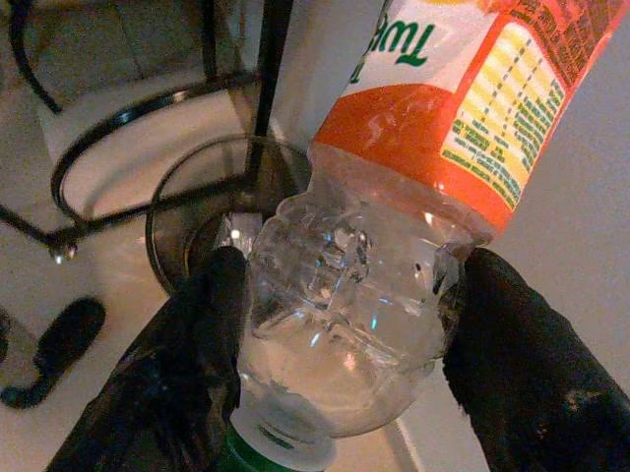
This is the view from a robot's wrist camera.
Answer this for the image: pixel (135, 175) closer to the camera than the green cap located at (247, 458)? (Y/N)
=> N
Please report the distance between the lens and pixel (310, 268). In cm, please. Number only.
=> 8.7
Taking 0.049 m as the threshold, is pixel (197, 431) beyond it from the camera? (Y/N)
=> Y
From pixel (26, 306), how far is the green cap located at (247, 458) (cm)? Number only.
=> 70.8
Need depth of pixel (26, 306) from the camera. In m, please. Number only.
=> 0.638
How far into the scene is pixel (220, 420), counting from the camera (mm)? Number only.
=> 69
